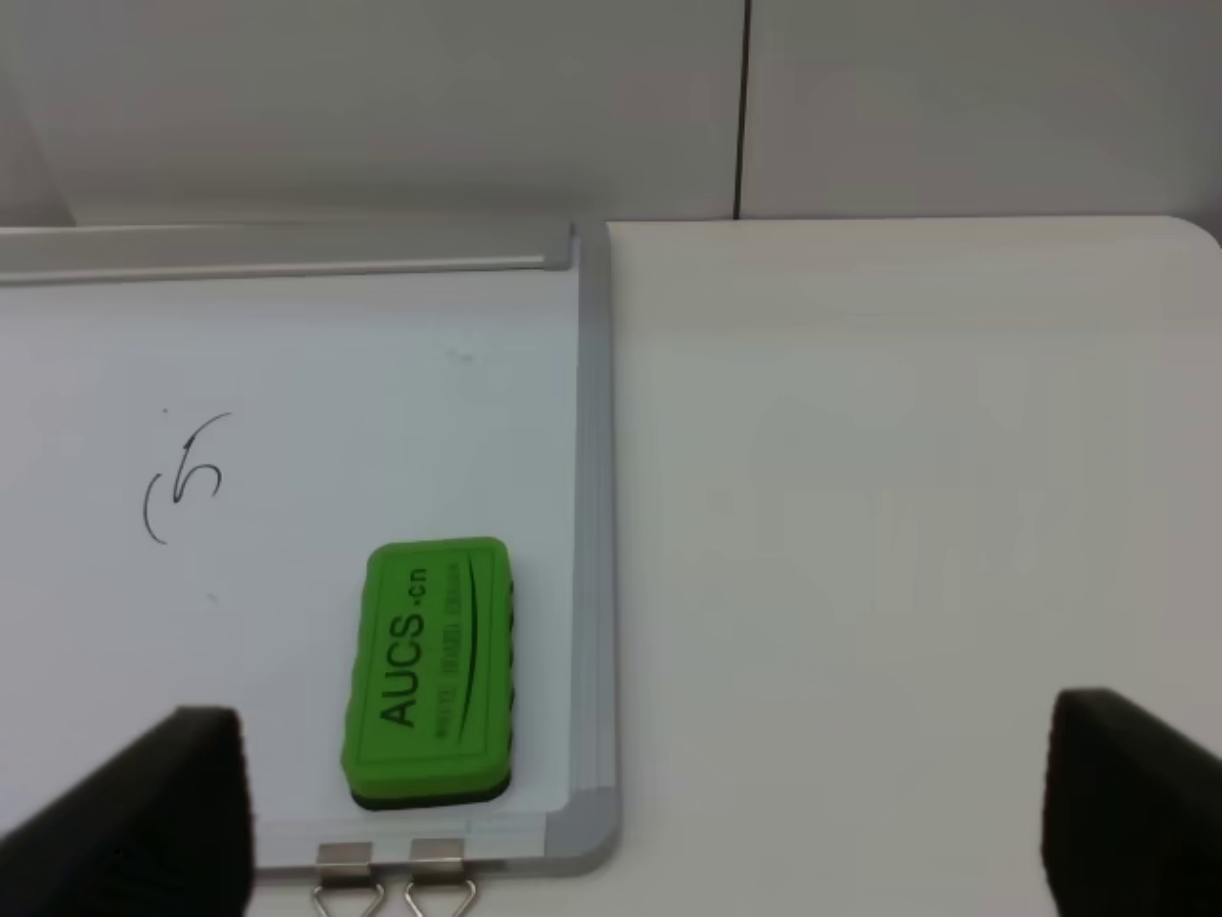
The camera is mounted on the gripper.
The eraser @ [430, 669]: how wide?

Around 5.8 centimetres

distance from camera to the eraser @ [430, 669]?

Around 42.4 centimetres

